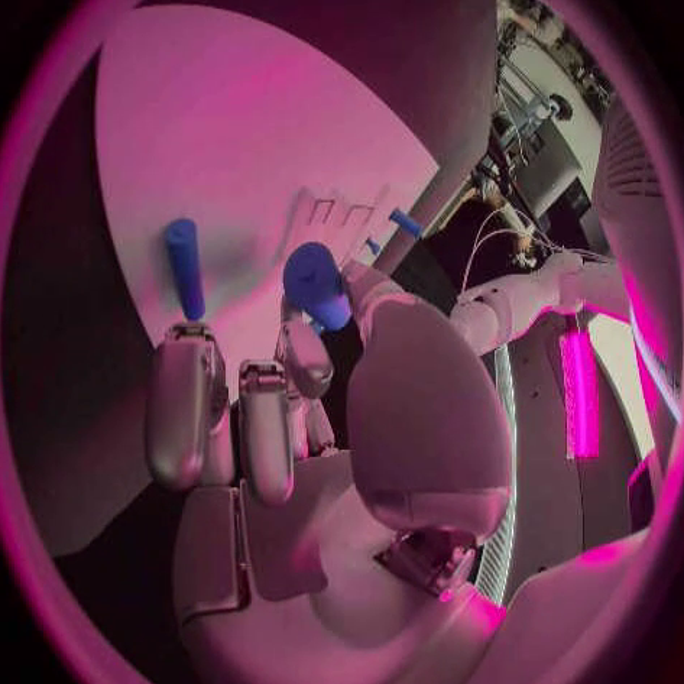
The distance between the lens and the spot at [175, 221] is 2.4 in.
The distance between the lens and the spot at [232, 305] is 5.4 in.
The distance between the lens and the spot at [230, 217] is 3.4 in.
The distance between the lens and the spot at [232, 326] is 6.1 in.
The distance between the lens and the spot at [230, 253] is 4.1 in.
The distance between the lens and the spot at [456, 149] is 9.3 in.
